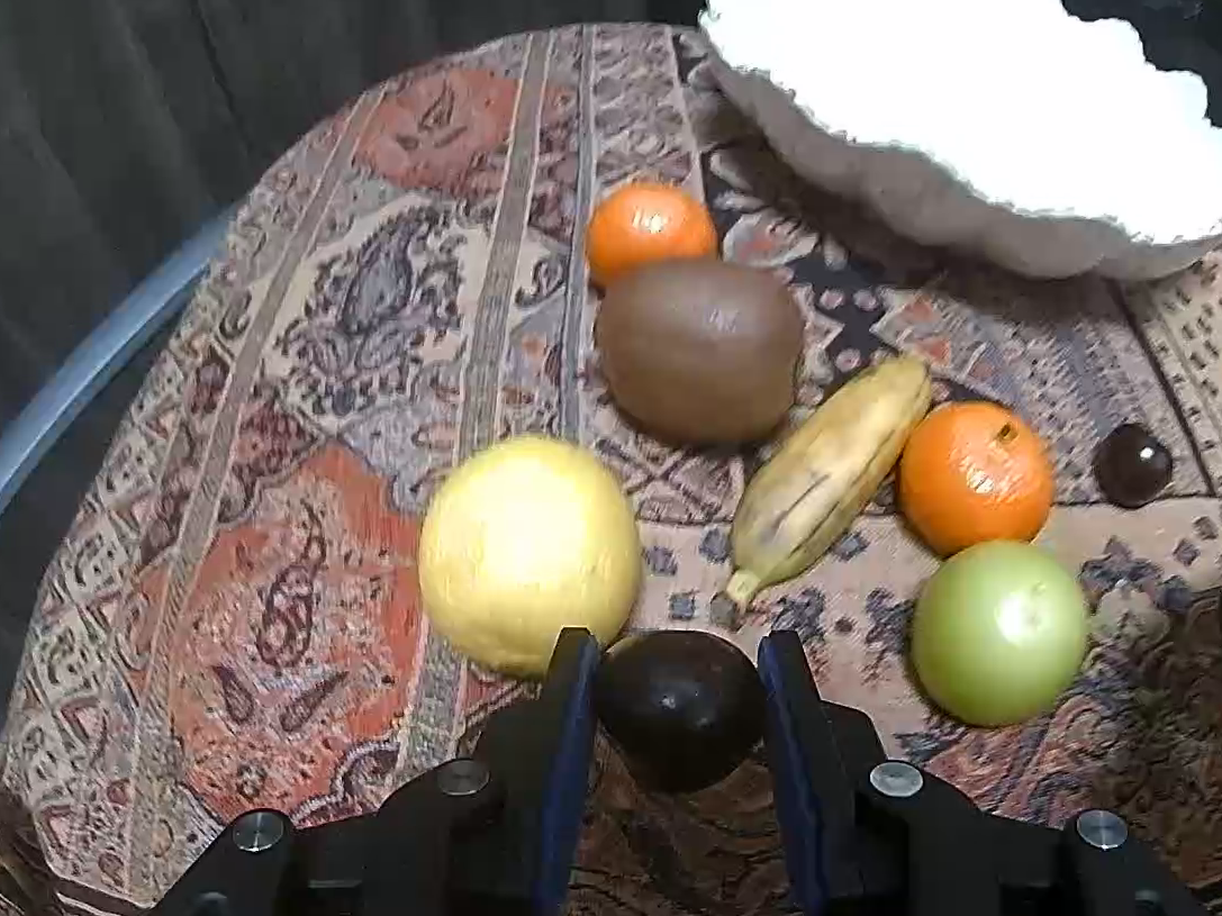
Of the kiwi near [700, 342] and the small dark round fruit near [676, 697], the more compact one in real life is the small dark round fruit.
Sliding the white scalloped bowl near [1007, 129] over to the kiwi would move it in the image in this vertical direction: down.
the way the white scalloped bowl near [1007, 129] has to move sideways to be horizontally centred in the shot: left.
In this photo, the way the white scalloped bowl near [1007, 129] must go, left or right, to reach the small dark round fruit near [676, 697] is left.
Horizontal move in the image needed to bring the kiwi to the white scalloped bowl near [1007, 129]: right.
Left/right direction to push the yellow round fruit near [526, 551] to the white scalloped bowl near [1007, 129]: right.
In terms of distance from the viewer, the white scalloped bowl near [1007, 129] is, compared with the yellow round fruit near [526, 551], farther.
